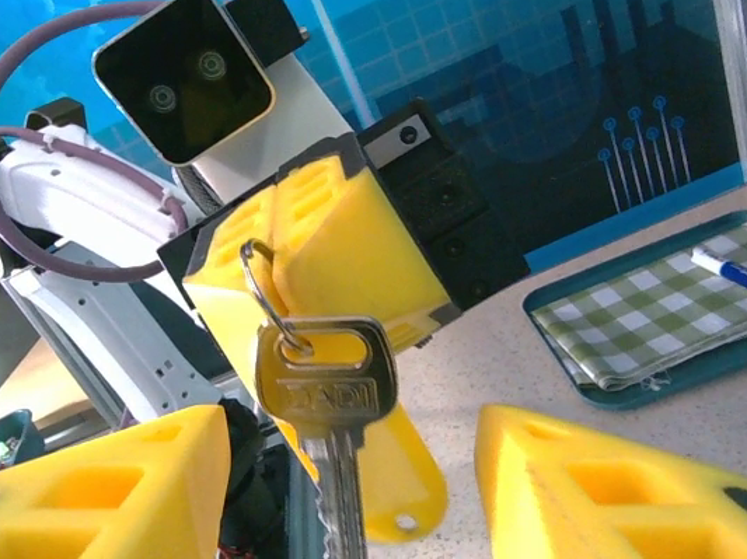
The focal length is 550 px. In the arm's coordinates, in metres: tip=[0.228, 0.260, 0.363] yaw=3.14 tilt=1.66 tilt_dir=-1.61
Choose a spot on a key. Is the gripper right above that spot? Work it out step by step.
Key: pixel (330, 401)
Spot straight below the gripper: (350, 432)
Error right in the picture ≈ 0.000 m
Error up in the picture ≈ -0.004 m
Picture right, in the arm's axes = (cos(yaw), sin(yaw)) = (cos(3.14), sin(3.14)) = (-1.000, 0.002)
Picture up, in the arm's axes = (-sin(yaw), cos(yaw)) = (-0.002, -1.000)
Move = error right × picture right + error up × picture up = 0.000 × (-1.000, 0.002) + (-0.004) × (-0.002, -1.000) = (0.000, 0.004) m
Target = tip + move = (0.228, 0.260) + (0.000, 0.004) = (0.228, 0.264) m
Length of the move = √(0.000² + 0.004²) = 0.004 m
Lined up (within 0.02 m)? 0.004 < 0.02, so yes
